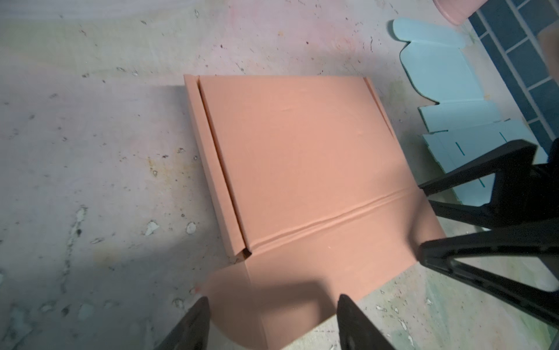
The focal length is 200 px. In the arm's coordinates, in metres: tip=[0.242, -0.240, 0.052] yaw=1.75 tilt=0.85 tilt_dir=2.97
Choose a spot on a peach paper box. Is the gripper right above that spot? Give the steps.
Peach paper box: at (325, 213)
Going straight down, the gripper lands at: (270, 305)
Offset right in the image ≈ 0.034 m
Offset up in the image ≈ 0.044 m
Image right, in the arm's axes = (cos(yaw), sin(yaw)) = (cos(1.75), sin(1.75)) = (-0.178, 0.984)
Image up, in the arm's axes = (-sin(yaw), cos(yaw)) = (-0.984, -0.178)
Move = offset right · image right + offset up · image up = 0.034 · (-0.178, 0.984) + 0.044 · (-0.984, -0.178) = (-0.049, 0.026) m
New position = tip + move = (0.242, -0.240) + (-0.049, 0.026) = (0.193, -0.214) m
Length of the move = √((-0.049)² + 0.026²) = 0.055 m
Lined up (within 0.02 m)? 0.055 ≥ 0.02, so no
